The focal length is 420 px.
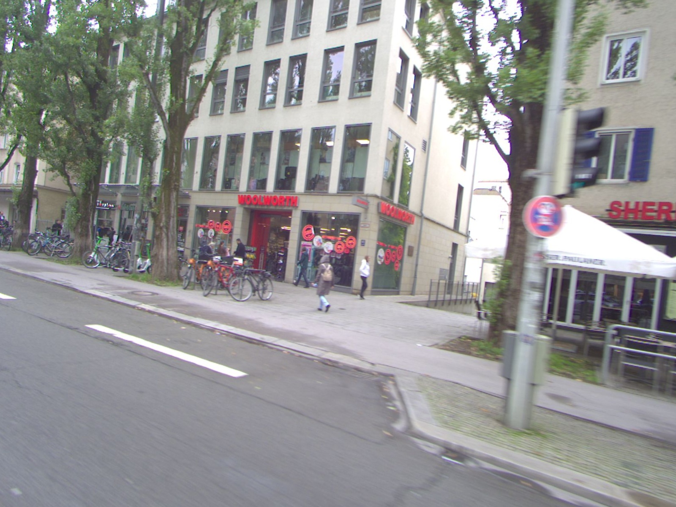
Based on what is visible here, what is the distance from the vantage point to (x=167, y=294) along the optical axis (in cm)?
1144

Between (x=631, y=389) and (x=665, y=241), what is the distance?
313 inches

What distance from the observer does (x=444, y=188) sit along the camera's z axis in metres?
25.8

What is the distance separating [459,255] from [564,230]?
2596cm

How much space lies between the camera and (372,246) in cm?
1830

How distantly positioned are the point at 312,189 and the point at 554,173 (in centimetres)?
1621

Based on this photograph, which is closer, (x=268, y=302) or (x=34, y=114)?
(x=268, y=302)

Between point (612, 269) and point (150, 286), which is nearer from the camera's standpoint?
point (612, 269)

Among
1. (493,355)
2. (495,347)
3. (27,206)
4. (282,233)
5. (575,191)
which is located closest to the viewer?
(575,191)

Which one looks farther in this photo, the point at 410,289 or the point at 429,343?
the point at 410,289

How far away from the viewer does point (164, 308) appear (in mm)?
9558

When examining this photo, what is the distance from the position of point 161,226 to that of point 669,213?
15.6 meters

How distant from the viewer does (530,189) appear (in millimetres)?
8529

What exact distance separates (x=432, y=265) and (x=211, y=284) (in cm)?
1587

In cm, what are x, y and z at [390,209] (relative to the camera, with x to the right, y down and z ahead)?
(238, -191, 1905)

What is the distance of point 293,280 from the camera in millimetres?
19985

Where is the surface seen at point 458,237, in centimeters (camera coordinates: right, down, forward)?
(833, -107, 2902)

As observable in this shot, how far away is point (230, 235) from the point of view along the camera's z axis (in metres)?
22.4

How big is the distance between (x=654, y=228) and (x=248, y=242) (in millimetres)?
17675

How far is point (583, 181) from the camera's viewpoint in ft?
13.5

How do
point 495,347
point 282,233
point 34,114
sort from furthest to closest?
point 282,233, point 34,114, point 495,347

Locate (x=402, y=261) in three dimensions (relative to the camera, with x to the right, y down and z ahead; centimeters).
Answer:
(331, 42, 2131)

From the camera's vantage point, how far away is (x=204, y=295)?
40.0 feet
